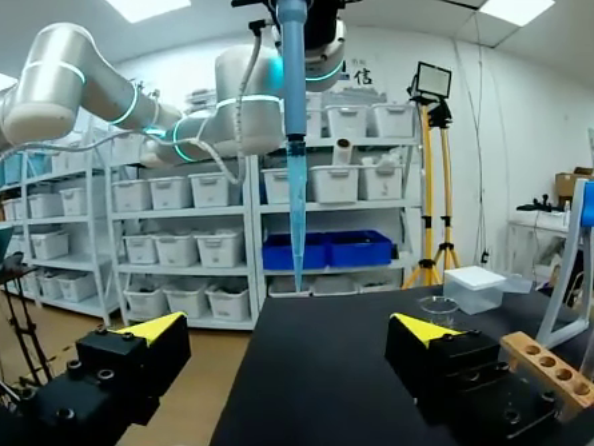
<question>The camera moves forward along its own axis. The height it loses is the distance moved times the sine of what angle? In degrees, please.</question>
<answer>Roughly 6 degrees</answer>
